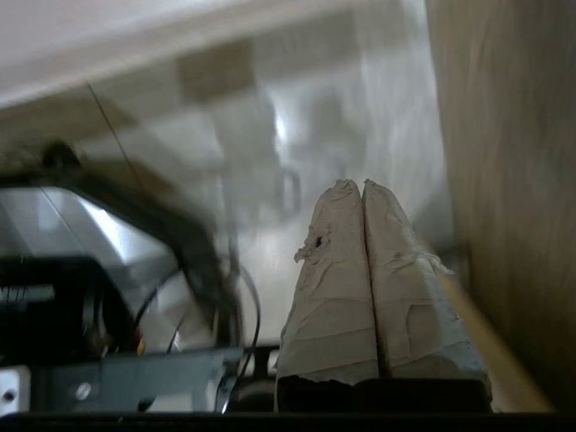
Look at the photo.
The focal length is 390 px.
- proximity winner pixel (296, 226) vs pixel (110, 134): pixel (110, 134)
- camera range to pixel (387, 67): 66.6 cm
- range pixel (110, 134) to pixel (320, 149): 36.6 cm
- dist pixel (134, 151) to pixel (88, 104): 10.0 cm
- pixel (387, 67) to pixel (295, 146) dist: 21.7 cm
- pixel (295, 146) depth estimate: 72.0 cm
- pixel (88, 104) depth value: 66.8 cm
